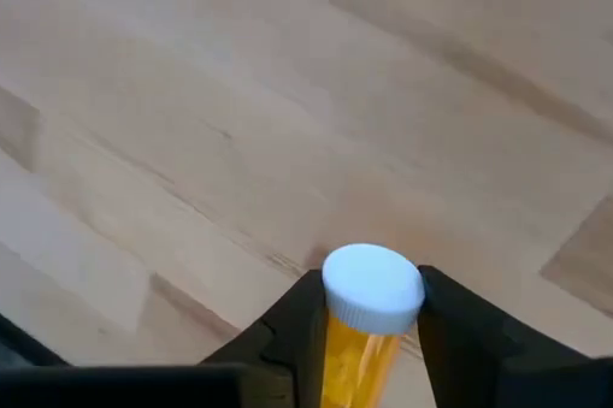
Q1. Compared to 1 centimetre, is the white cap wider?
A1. Yes

